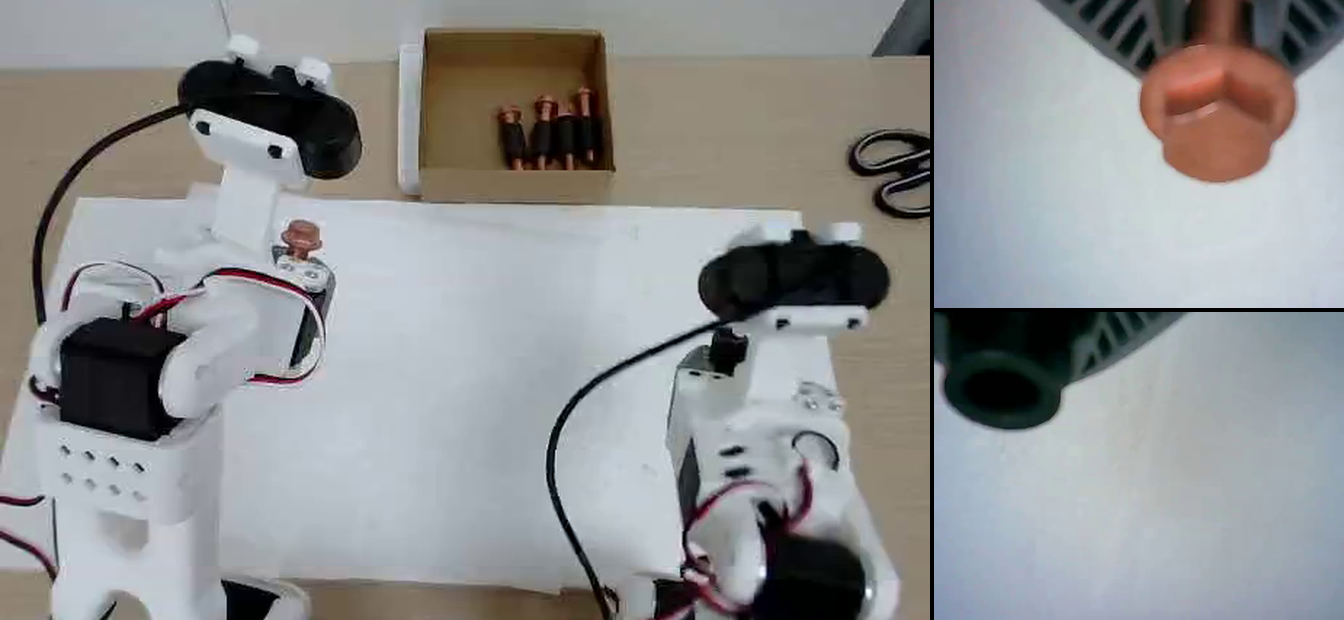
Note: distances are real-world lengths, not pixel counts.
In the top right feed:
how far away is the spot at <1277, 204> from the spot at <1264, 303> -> About 8.6cm, straight-line.
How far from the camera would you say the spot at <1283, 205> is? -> The camera is 30.6cm from the spot at <1283, 205>.
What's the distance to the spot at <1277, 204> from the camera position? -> 30.6cm, roughly.
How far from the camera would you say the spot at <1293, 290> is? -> It's 29.5cm away.
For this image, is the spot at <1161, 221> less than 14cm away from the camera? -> no
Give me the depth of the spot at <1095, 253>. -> I'd say 30.2cm.
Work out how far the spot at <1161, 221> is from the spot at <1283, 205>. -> Roughly 11.1cm in a straight line.
